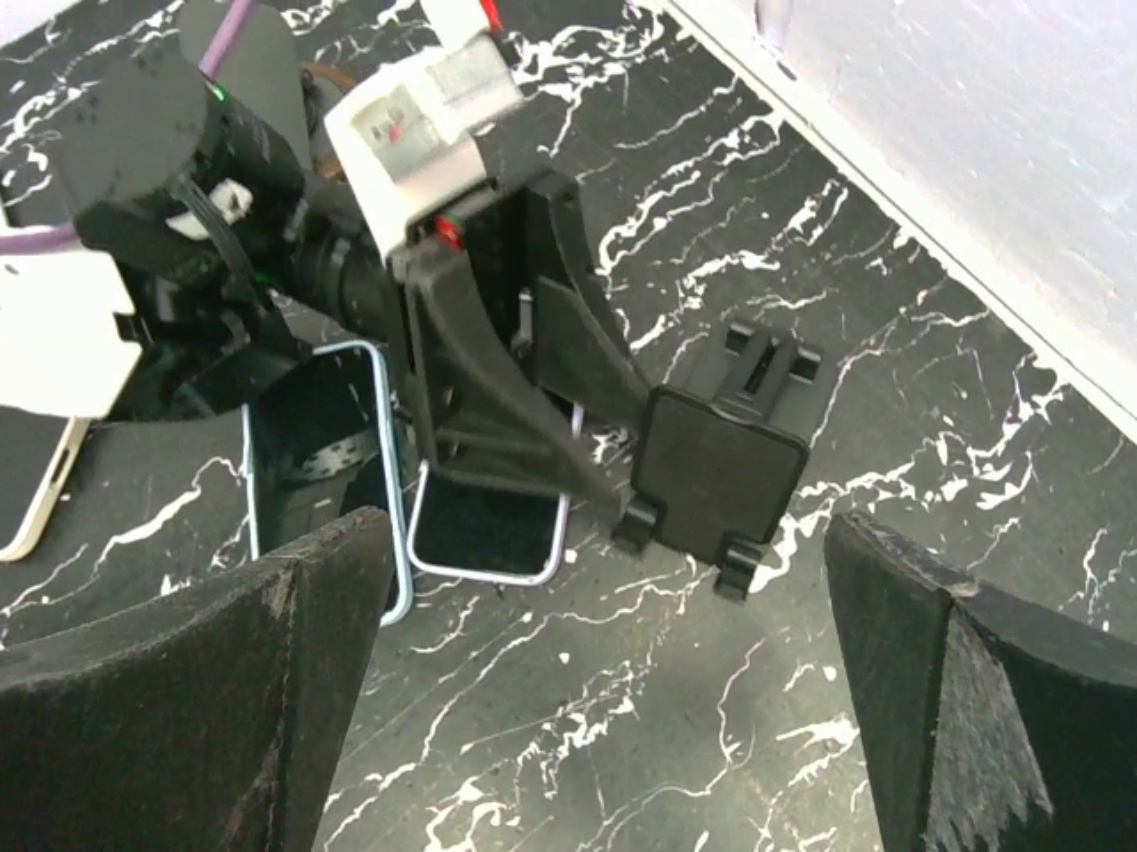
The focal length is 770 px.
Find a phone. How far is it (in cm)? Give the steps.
Pixel: (317, 425)
Edge pixels: (248, 495), (400, 479)
Size in pixels = √((400 - 248)² + (495 - 479)²) = 153 px
Real size ≈ 7.9 cm
Depth = focal length × real size / size in pixels = 770 × 7.9 / 153 = 39.8 cm
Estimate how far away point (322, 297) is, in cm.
31.2
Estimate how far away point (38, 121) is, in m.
0.48
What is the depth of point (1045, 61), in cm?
32.3
